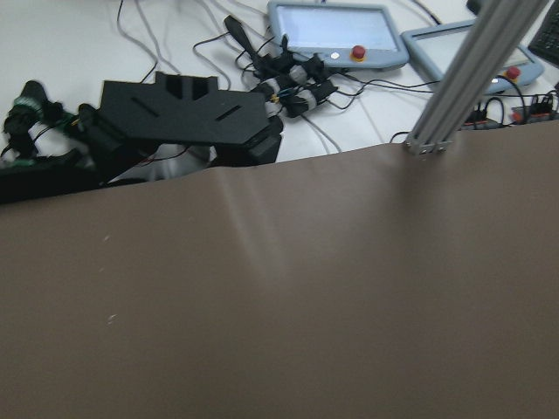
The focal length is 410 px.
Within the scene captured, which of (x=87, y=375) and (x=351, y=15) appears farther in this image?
(x=351, y=15)

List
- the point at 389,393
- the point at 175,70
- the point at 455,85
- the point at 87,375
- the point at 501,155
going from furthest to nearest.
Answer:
the point at 175,70 → the point at 501,155 → the point at 455,85 → the point at 389,393 → the point at 87,375

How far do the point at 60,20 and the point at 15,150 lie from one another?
16.28 inches

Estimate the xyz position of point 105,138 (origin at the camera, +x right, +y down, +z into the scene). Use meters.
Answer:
(-0.239, -0.101, 0.555)

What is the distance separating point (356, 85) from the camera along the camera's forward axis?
0.875m

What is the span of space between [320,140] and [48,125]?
0.471 meters

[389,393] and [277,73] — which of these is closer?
[389,393]

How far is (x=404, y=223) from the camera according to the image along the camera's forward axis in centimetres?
58.3

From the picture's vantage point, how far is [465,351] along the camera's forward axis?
1.635ft

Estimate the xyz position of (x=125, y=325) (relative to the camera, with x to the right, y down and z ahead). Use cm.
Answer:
(-17.5, 12.8, 46.0)

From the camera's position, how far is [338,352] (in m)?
0.477

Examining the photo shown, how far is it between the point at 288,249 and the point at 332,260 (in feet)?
0.196

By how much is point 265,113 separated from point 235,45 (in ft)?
1.155

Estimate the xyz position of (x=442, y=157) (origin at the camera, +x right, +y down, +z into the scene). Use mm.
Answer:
(263, -88, 658)

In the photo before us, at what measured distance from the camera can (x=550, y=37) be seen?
105.7cm

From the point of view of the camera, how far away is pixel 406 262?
0.551 m

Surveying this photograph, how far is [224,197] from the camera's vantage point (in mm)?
559

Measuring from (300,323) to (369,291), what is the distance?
101 millimetres

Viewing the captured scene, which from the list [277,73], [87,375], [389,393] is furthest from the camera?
[277,73]

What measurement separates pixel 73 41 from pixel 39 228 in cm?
52.0

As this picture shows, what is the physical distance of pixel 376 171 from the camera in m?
0.625

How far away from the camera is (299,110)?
784 mm

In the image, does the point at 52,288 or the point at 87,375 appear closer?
the point at 87,375
